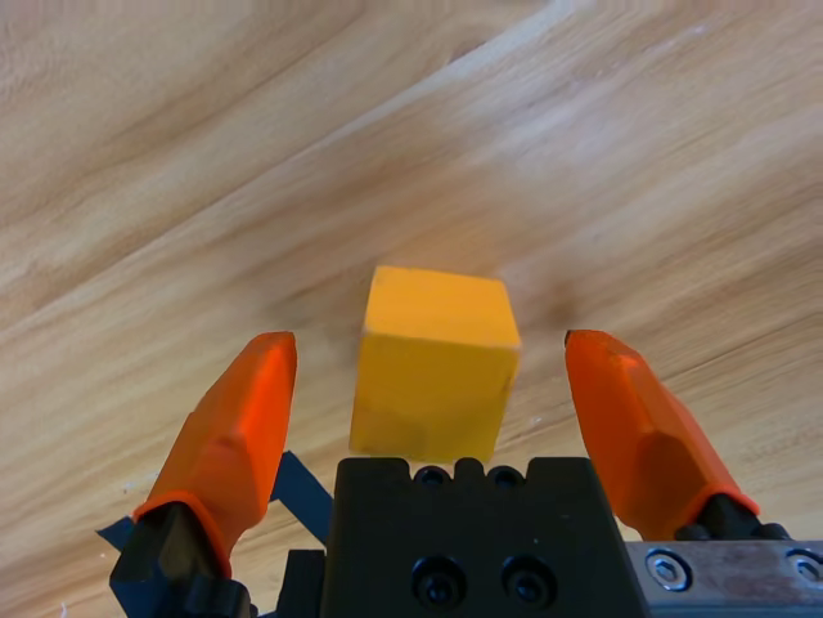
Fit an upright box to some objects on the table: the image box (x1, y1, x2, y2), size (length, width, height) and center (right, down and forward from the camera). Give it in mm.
yellow block: [350, 267, 520, 462]; [36, 34, 45]; [5, 12, 139] mm

